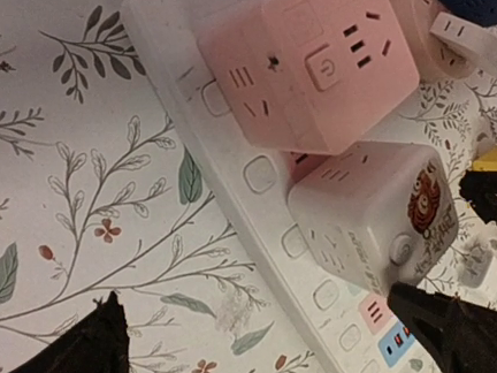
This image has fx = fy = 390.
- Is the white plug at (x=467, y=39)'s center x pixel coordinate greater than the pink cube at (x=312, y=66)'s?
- yes
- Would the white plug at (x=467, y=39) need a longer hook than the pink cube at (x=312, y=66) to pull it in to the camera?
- yes
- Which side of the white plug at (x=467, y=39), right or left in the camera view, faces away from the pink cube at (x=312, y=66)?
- right
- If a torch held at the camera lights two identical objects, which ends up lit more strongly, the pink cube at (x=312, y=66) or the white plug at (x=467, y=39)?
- the pink cube
